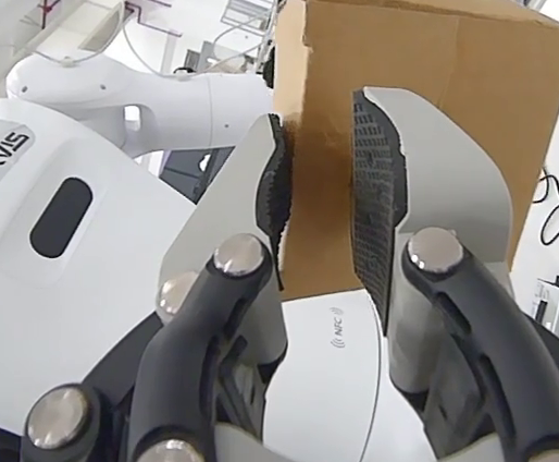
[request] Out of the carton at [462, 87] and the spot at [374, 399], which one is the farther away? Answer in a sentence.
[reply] Measured from the camera, the farther of the carton at [462, 87] and the spot at [374, 399] is the spot at [374, 399].
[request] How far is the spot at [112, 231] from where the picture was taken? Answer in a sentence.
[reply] The camera is separated from the spot at [112, 231] by 39.9 centimeters.
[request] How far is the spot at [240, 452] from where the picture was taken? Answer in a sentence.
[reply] The distance between the lens and the spot at [240, 452] is 7.1 centimeters.
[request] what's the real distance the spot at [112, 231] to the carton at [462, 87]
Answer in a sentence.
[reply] The distance from the spot at [112, 231] to the carton at [462, 87] is 31.2 centimeters.
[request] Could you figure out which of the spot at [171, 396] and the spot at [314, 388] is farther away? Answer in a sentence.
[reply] Of the spot at [171, 396] and the spot at [314, 388], the more distant from the viewpoint is the spot at [314, 388].
